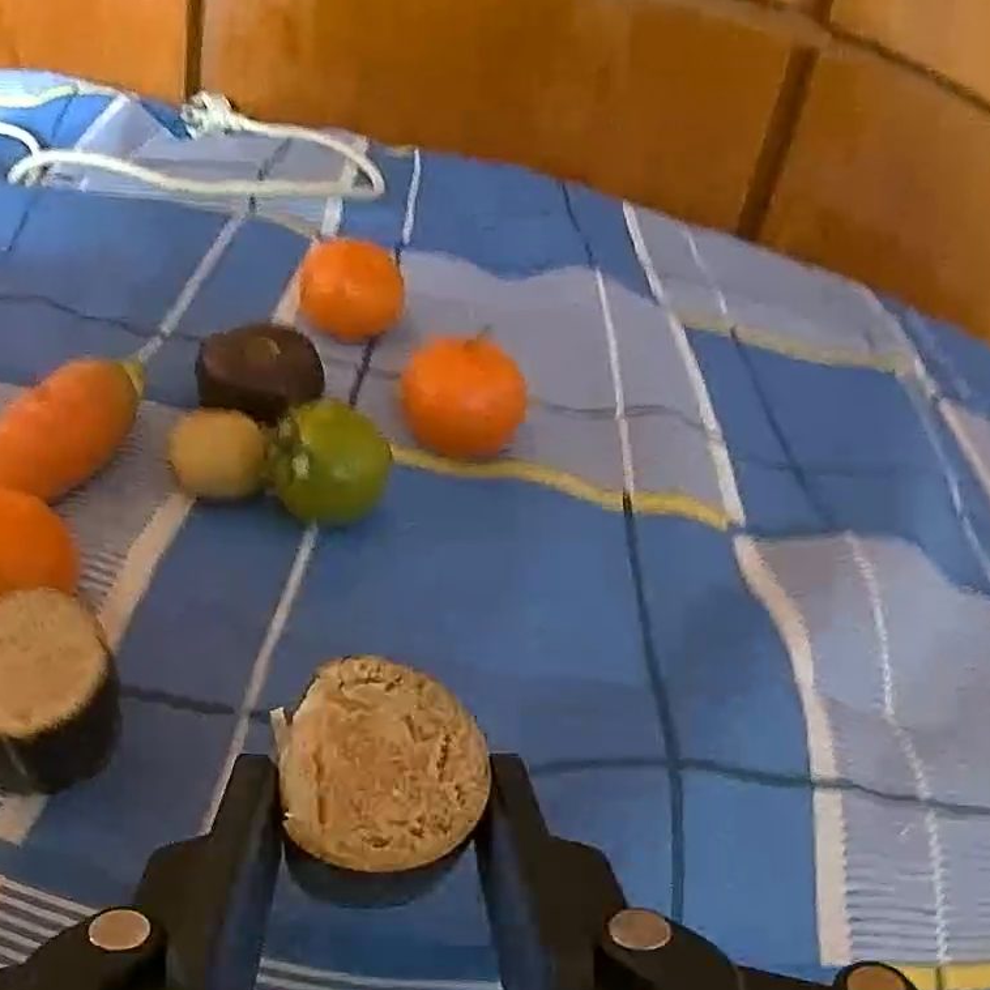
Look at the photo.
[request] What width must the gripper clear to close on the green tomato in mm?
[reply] The green tomato: about 30 mm.
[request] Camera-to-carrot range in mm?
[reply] Its depth is about 195 mm.
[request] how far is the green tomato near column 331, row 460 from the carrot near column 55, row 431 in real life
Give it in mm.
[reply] roughly 72 mm
